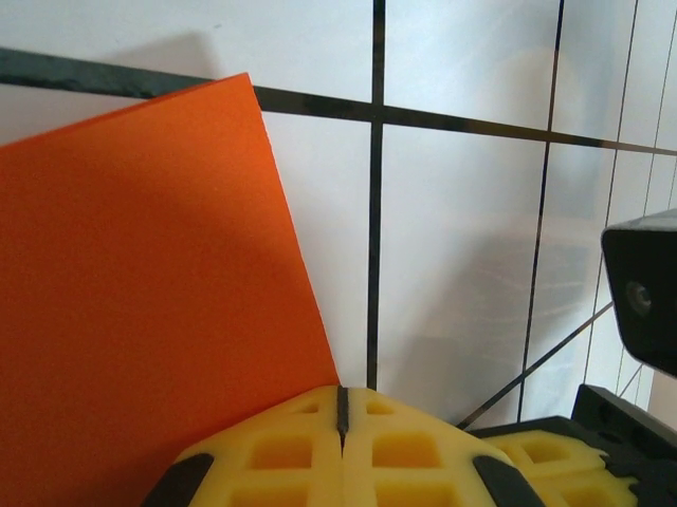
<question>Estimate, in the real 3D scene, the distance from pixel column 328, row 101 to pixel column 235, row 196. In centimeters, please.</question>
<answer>My estimate is 3 cm.</answer>
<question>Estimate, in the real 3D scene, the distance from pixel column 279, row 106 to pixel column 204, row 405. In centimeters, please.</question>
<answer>My estimate is 5 cm.</answer>
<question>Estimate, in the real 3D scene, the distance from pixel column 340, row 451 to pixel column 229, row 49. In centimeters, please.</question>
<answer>My estimate is 7 cm.</answer>
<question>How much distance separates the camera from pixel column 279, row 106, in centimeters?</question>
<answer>Approximately 7 cm.</answer>
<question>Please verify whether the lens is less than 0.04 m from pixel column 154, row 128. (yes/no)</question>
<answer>no</answer>
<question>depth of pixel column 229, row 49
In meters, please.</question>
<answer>Somewhere near 0.07 m.</answer>
